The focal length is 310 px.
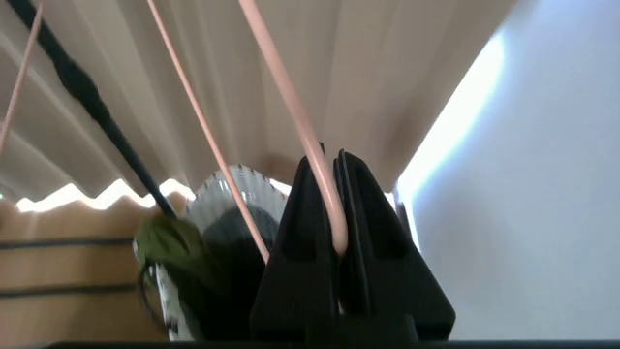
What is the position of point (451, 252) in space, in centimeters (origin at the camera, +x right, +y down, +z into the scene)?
(38.1, 20.8, 82.6)

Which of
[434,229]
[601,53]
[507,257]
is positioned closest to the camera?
[601,53]

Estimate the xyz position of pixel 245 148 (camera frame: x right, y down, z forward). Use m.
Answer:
(-0.203, -0.082, 1.027)

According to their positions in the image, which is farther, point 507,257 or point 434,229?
point 434,229

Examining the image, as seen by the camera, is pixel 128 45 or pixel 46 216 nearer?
pixel 128 45

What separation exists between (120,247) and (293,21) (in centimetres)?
88.3

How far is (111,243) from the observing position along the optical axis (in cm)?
102.3

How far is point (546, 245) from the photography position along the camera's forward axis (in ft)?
1.82

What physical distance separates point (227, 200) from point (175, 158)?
0.33m

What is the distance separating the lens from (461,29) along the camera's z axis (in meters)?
0.67

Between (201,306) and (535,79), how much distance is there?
0.82 metres

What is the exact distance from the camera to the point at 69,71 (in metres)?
0.37

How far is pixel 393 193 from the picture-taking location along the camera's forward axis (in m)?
1.17

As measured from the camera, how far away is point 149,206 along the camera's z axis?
110.9 cm

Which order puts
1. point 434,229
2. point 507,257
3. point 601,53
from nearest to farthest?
point 601,53
point 507,257
point 434,229

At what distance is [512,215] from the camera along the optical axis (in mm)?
635

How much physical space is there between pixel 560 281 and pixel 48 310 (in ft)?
4.18

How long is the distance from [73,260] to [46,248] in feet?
0.33

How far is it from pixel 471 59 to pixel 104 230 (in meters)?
1.19

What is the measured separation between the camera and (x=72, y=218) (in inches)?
41.62

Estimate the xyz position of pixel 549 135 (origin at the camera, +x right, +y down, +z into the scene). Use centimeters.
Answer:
(43.6, -6.9, 55.9)

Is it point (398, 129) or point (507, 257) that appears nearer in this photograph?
point (507, 257)

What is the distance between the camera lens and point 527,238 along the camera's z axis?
600 millimetres
